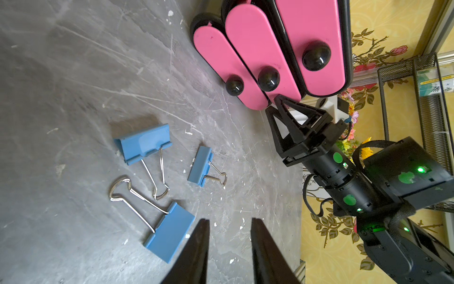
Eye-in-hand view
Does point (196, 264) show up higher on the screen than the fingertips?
no
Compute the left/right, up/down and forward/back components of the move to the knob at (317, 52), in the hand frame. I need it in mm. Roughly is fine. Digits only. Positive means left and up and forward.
[-102, 88, 139]
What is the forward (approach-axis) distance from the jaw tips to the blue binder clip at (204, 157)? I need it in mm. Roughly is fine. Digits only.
130
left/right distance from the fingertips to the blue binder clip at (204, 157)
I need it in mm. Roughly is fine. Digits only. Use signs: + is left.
34
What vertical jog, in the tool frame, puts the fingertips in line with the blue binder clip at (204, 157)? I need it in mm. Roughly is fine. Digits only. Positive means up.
-39
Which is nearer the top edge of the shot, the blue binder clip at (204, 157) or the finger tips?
the blue binder clip at (204, 157)
